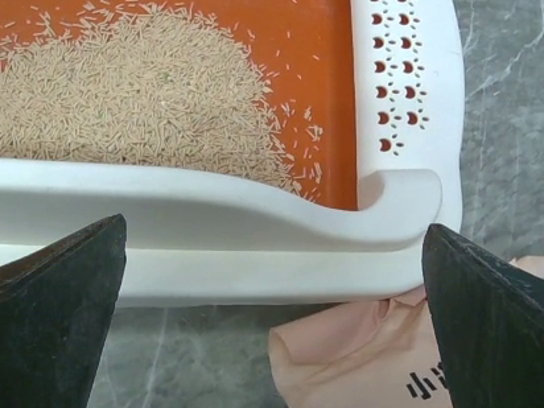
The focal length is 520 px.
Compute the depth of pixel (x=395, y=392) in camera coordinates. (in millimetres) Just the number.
229
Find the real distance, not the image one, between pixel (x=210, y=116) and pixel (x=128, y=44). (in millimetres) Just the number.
79
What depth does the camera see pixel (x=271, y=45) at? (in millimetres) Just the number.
387
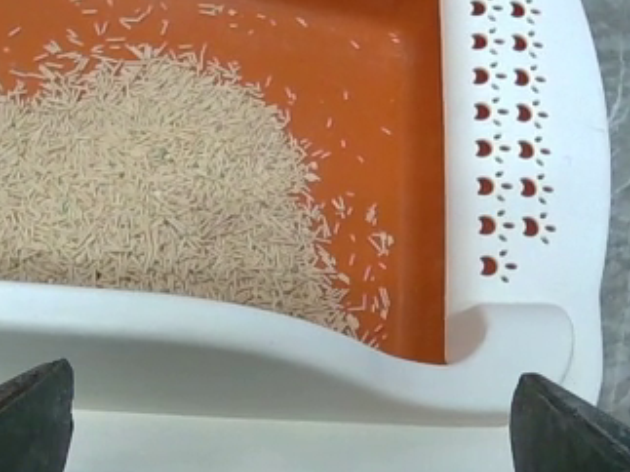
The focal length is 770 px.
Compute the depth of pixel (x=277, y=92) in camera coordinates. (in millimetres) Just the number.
393
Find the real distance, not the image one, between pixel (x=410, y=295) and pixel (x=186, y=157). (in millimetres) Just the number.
125
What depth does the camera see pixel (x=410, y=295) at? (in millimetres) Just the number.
367
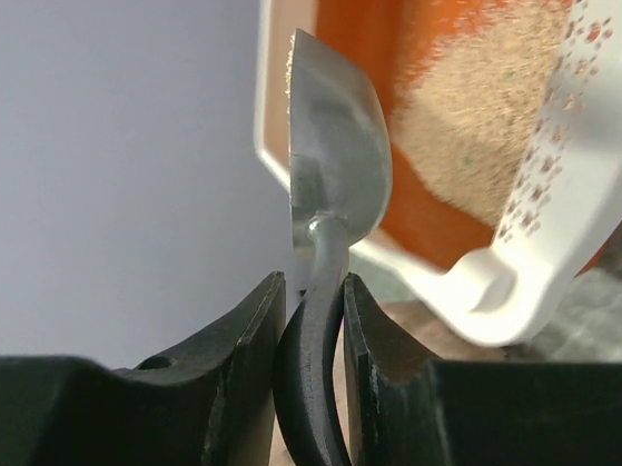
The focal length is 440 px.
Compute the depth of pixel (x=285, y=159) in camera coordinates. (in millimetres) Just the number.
463
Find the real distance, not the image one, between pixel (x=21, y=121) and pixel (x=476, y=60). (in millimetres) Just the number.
645
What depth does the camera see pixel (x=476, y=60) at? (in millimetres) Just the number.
389
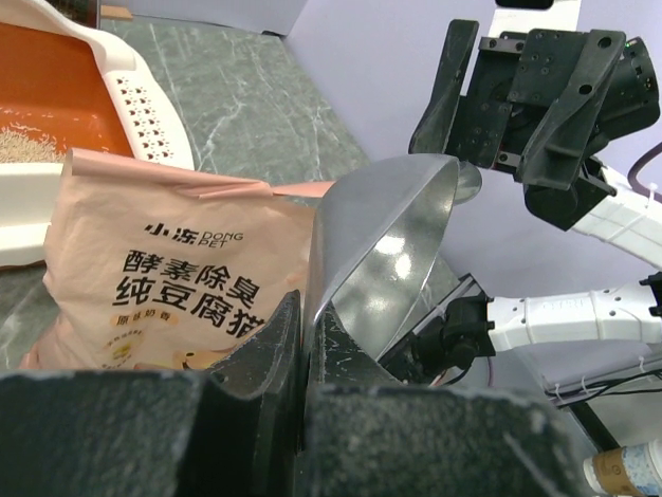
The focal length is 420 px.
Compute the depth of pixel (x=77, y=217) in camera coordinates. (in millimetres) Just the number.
237
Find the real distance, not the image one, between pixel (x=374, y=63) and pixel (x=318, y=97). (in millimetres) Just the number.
143
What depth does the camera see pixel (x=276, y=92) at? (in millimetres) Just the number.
852
